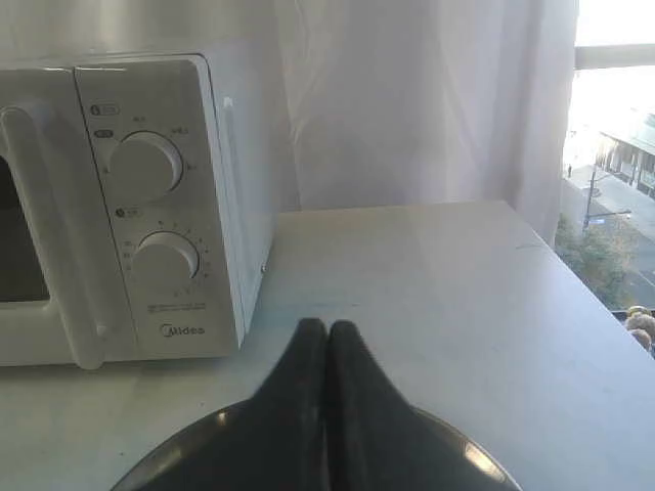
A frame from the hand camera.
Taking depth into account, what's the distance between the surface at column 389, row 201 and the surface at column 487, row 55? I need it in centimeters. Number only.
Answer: 28.8
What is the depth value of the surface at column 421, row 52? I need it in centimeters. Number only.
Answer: 81.2
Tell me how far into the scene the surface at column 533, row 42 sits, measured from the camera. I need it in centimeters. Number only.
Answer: 80.4
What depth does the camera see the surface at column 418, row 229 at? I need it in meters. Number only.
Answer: 0.731
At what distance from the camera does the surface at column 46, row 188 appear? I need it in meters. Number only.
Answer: 0.344
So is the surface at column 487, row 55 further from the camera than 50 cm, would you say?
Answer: Yes.
